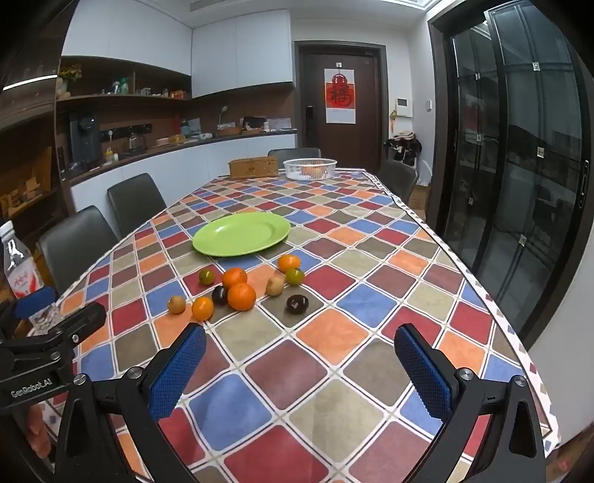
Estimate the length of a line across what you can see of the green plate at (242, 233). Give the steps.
Real span ~ 21.7 cm
Opposite edges: (192, 243), (289, 224)
Span in the image = sqrt((289 - 192)**2 + (243 - 224)**2) = 99 px
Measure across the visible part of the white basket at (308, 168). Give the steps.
Real span ~ 22.6 cm
Opposite edges: (285, 169), (334, 169)
Span in the image = 334 - 285 = 49 px
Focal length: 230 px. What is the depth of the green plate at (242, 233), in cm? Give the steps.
Distance from the camera = focal length * real span / span in the image = 230 * 21.7 / 99 = 50.4 cm
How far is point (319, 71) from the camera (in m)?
1.904
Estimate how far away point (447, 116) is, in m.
1.357
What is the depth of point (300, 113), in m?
2.027
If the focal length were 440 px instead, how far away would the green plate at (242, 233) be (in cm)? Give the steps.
Distance from the camera = focal length * real span / span in the image = 440 * 21.7 / 99 = 96.4 cm
